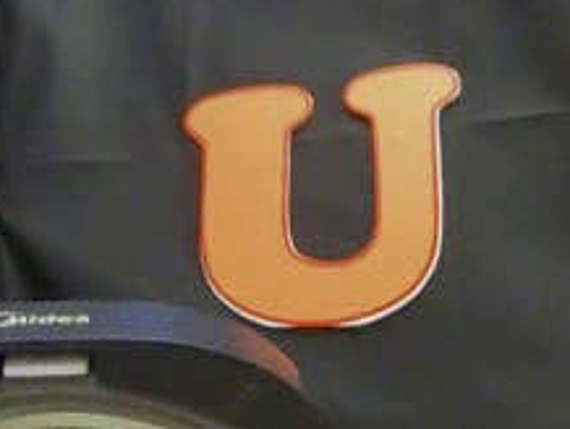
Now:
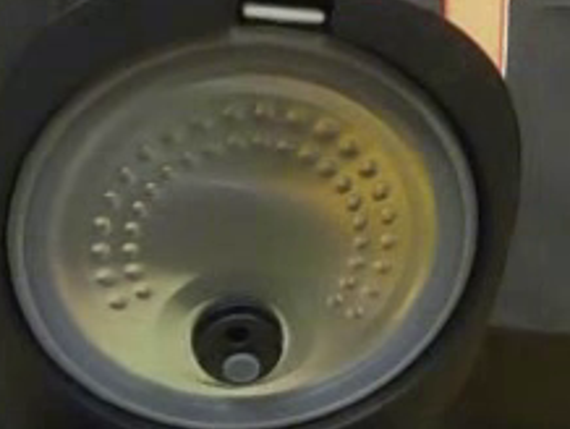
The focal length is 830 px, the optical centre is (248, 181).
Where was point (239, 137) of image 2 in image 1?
out of view
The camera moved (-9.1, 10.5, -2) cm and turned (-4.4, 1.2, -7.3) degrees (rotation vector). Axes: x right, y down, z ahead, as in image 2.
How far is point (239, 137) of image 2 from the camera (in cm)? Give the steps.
In image 1: out of view, so can't triangulate
Depth ≈ 31.5 cm
